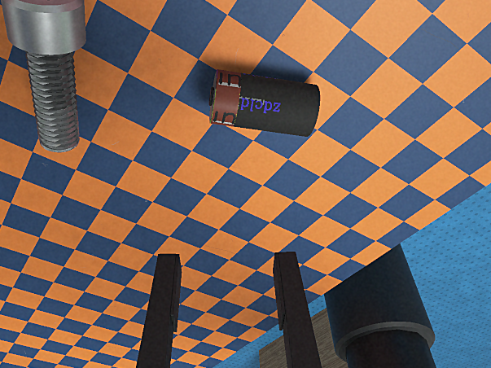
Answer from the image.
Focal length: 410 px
Q1. Going 1.7 in along the direction the fingers point: short of the bolt still? Write 1 for yes and 0 for no.
A1. 1

Q2. fingertips—the battery distance?
A2. About 3.2 in

Q3. How much more must the gripper move forward for its fingers to be level with point column 341, row 202?
A3. About 4.1 in

Q4. how far left-right is the bolt relative to the hand
A4. 2.9 in to the left

Q5. How far does point column 210, row 140 sit from the gripper fingertips?
A5. About 4.2 in

